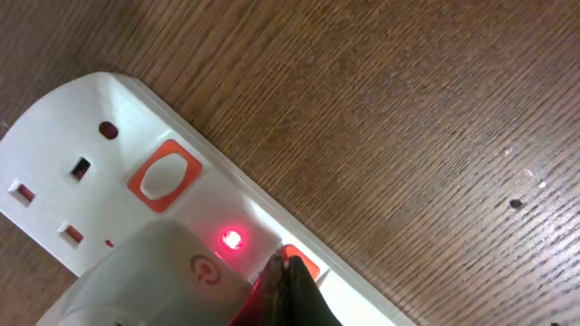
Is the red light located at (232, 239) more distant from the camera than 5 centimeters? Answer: Yes.
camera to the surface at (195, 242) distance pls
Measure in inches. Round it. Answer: 4 inches.
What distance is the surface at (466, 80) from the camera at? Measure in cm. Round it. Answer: 10 centimeters.
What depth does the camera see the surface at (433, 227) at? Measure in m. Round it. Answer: 0.11 meters.
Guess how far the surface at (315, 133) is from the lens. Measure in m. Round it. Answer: 0.10 meters.
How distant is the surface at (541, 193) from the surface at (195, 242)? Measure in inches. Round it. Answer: 5 inches.
